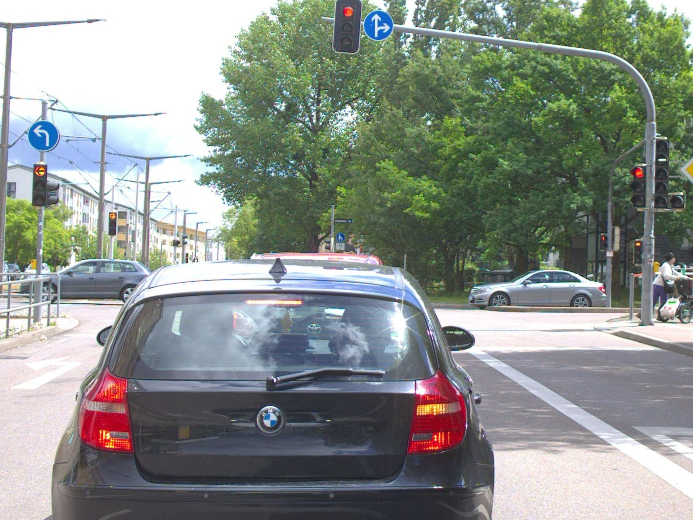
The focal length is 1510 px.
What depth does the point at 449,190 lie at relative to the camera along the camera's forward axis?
64171mm

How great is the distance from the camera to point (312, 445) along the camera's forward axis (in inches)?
209

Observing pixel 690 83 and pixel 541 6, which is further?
pixel 541 6

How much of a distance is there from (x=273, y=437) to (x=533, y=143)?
6019 cm

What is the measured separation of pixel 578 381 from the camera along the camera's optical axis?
57.7 feet

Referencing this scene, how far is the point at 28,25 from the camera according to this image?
52.9 metres

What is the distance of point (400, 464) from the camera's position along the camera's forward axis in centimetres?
529

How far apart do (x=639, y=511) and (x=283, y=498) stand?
159 inches

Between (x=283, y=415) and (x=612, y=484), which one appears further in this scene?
(x=612, y=484)

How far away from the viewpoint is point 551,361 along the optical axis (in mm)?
20545

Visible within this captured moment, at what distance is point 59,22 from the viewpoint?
52.9 meters

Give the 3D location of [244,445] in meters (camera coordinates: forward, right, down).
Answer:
(5.28, -0.36, 0.64)

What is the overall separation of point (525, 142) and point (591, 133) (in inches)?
235

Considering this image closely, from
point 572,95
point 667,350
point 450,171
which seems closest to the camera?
point 667,350

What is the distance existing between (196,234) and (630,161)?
2118 cm

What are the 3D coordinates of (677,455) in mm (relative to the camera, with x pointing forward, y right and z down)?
(11129, 2450, 1435)

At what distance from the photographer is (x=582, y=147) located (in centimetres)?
5639

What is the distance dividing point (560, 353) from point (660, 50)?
35.6m

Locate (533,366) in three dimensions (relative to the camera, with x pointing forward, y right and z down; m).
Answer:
(19.69, 2.44, 1.39)

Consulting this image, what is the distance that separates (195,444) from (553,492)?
4.53 m

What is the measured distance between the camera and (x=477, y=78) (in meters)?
69.0

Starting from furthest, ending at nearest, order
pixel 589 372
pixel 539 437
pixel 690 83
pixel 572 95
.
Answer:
1. pixel 572 95
2. pixel 690 83
3. pixel 589 372
4. pixel 539 437

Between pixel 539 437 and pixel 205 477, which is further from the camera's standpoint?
pixel 539 437
